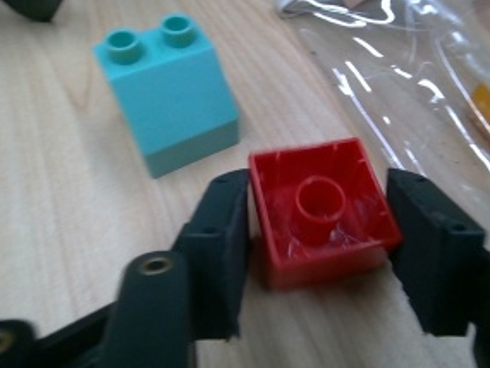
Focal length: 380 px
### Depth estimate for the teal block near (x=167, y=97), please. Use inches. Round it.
I'd say 4 inches.

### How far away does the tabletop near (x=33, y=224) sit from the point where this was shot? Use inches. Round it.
The tabletop near (x=33, y=224) sits about 4 inches away.

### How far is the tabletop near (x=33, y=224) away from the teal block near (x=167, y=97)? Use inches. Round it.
About 2 inches, straight-line.

